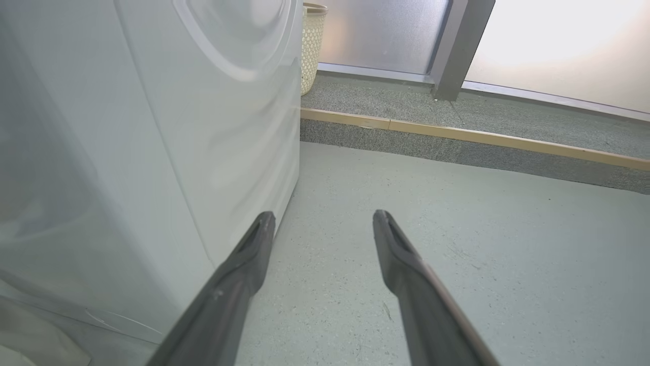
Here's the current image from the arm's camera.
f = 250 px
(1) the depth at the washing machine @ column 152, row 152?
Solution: Its depth is about 6.3 inches.
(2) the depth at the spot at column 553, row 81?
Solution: Its depth is about 36.5 inches.
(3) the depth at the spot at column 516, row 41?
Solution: Its depth is about 33.9 inches.
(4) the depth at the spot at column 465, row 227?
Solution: Its depth is about 24.1 inches.
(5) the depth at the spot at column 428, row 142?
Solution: Its depth is about 31.4 inches.
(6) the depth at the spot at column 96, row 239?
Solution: Its depth is about 6.5 inches.
